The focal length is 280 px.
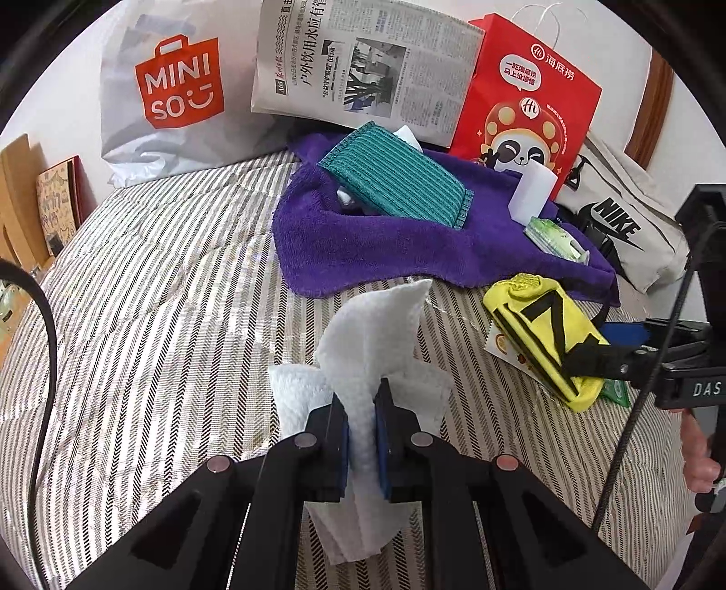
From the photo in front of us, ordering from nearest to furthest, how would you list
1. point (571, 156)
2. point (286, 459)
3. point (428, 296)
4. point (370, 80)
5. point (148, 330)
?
point (286, 459) → point (148, 330) → point (428, 296) → point (370, 80) → point (571, 156)

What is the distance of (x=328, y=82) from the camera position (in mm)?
236

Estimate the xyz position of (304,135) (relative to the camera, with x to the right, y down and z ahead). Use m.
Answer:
(-0.062, -0.205, 0.267)

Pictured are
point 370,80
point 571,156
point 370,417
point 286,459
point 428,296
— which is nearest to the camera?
point 286,459

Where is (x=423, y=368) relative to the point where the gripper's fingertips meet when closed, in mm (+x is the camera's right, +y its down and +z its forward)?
(32, -8, 4)

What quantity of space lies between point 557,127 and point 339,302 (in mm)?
435

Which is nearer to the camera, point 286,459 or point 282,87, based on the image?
point 286,459

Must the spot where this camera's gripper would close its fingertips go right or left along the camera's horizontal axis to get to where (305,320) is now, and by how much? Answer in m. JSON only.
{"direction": "left", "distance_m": 0.029}

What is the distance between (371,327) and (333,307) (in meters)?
0.068

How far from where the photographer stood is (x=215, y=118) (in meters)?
0.204

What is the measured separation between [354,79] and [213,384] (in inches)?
13.31

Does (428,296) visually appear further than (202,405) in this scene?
Yes

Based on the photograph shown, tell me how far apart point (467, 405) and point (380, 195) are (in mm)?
146

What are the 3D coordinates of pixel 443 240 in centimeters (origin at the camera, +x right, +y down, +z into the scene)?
(5.2, -4.6, 16.2)

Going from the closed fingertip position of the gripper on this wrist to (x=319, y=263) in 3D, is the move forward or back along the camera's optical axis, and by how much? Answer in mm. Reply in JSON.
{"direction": "forward", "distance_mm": 30}

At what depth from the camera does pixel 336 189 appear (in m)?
0.178

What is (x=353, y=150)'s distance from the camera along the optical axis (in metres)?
0.184

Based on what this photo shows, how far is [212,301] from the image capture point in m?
0.147

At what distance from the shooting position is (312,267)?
16.1cm

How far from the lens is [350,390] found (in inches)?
3.77

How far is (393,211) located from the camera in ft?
0.603

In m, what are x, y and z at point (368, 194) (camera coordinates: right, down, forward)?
(0.007, -0.083, 0.180)

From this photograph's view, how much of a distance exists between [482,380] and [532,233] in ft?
0.716

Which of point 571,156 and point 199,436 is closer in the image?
point 199,436

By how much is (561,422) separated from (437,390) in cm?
9.4

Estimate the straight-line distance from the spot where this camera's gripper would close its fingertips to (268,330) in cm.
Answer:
5.6

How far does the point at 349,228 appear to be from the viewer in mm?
155
